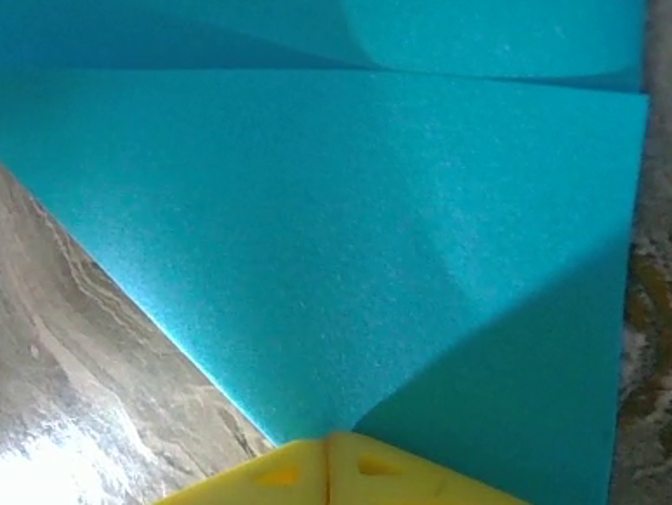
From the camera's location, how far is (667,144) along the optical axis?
2.46 inches

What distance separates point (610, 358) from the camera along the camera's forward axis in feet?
0.235

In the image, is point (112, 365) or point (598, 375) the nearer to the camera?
point (598, 375)

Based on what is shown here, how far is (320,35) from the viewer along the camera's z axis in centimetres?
7.5

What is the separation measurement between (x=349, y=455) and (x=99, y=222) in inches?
2.00

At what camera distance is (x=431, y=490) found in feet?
0.249

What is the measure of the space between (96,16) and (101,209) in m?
0.028

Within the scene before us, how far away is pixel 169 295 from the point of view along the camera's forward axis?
99mm

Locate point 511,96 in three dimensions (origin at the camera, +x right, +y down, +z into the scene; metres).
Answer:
(0.017, -0.016, 0.067)

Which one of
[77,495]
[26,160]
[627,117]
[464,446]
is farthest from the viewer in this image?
[77,495]

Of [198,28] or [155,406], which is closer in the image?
[198,28]

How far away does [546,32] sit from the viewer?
0.064m

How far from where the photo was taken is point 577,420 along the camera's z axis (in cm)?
7.6

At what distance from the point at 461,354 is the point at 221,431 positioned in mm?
46

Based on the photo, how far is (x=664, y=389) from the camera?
0.231 ft

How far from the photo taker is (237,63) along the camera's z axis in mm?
82

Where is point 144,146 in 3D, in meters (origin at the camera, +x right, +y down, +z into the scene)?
(-0.026, -0.015, 0.092)

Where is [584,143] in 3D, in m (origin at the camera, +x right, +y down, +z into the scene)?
(0.024, -0.011, 0.065)

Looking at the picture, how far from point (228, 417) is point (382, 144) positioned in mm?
53

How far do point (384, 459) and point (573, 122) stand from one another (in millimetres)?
45

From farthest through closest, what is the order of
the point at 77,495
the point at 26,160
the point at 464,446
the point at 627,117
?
the point at 77,495, the point at 26,160, the point at 464,446, the point at 627,117

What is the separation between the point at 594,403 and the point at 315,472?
32 millimetres

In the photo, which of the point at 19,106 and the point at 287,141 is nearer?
the point at 287,141
